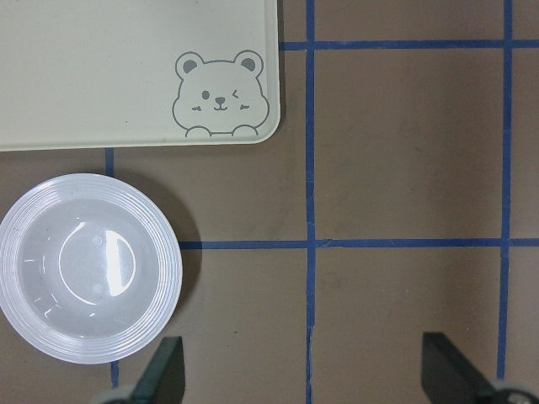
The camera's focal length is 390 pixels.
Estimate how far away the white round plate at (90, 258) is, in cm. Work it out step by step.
Physical span ≈ 22.5 cm
Edge pixels: (91, 174), (91, 363)
Apparent span = 363 − 174 = 189 px
Depth = focal length × physical span / apparent span = 390 × 22.5 / 189 = 46.4 cm
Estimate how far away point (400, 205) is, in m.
0.476
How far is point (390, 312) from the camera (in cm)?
48.4
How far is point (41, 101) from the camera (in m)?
0.469
